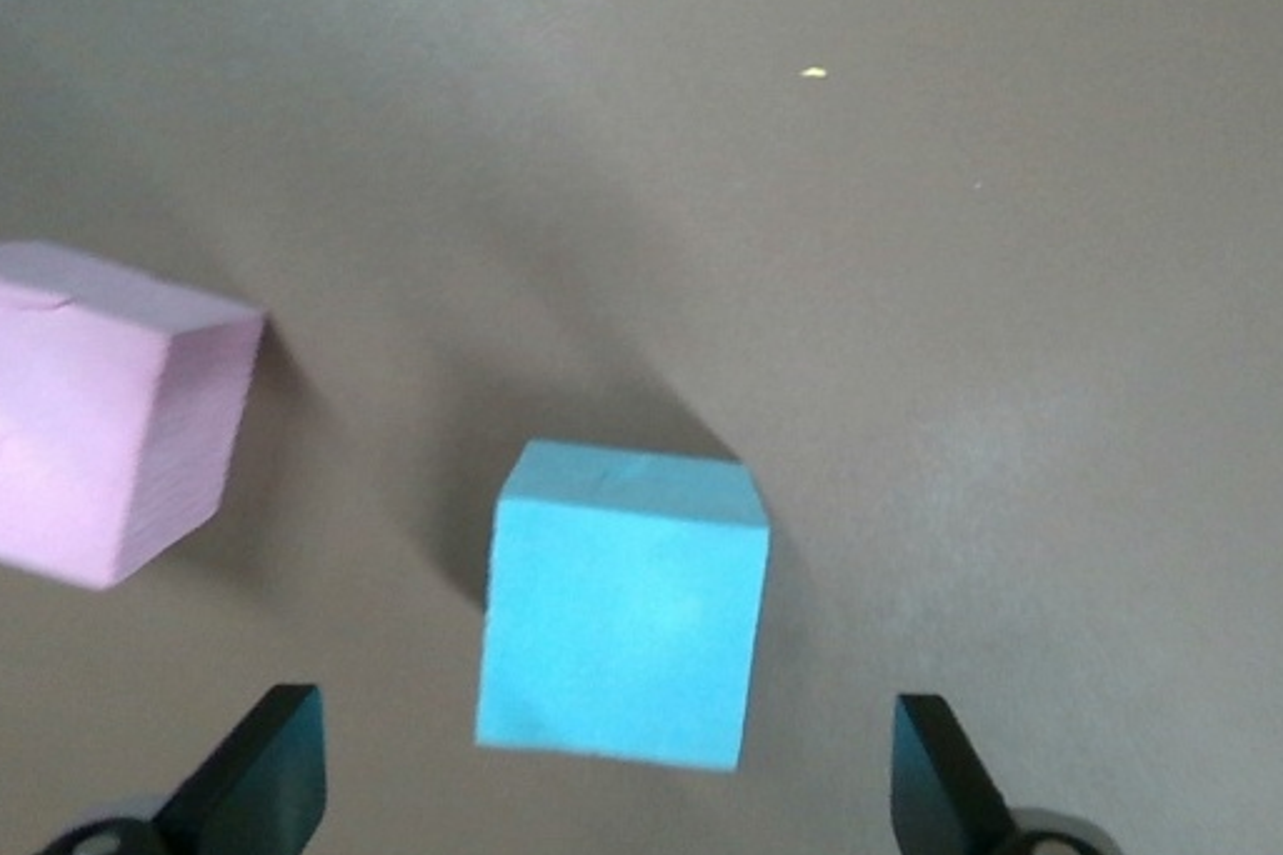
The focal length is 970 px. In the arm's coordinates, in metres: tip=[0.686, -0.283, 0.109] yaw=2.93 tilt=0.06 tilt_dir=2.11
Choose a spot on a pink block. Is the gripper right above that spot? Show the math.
Pink block: at (53, 403)
Spot straight below the gripper: (615, 624)
Offset right in the image ≈ -0.120 m
Offset up in the image ≈ 0.052 m
Image right, in the arm's axes = (cos(yaw), sin(yaw)) = (cos(2.93), sin(2.93)) = (-0.978, 0.210)
Image up, in the arm's axes = (-sin(yaw), cos(yaw)) = (-0.210, -0.978)
Move = offset right * image right + offset up * image up = -0.120 * (-0.978, 0.210) + 0.052 * (-0.210, -0.978) = (0.106, -0.076) m
New position = tip + move = (0.686, -0.283) + (0.106, -0.076) = (0.792, -0.359) m
Distance to move = sqrt(0.106^2 + (-0.076)^2) = 0.130 m
Lined up (within 0.02 m)? 0.130 >= 0.02, so no
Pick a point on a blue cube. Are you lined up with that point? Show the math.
Blue cube: at (626, 553)
Spot straight below the gripper: (615, 624)
Offset right in the image ≈ 0.003 m
Offset up in the image ≈ 0.016 m
Image right, in the arm's axes = (cos(yaw), sin(yaw)) = (cos(2.93), sin(2.93)) = (-0.978, 0.210)
Image up, in the arm's axes = (-sin(yaw), cos(yaw)) = (-0.210, -0.978)
Move = offset right * image right + offset up * image up = 0.003 * (-0.978, 0.210) + 0.016 * (-0.210, -0.978) = (-0.006, -0.015) m
New position = tip + move = (0.686, -0.283) + (-0.006, -0.015) = (0.680, -0.298) m
Distance to move = sqrt((-0.006)^2 + (-0.015)^2) = 0.016 m
Lined up (within 0.02 m)? 0.016 < 0.02, so yes
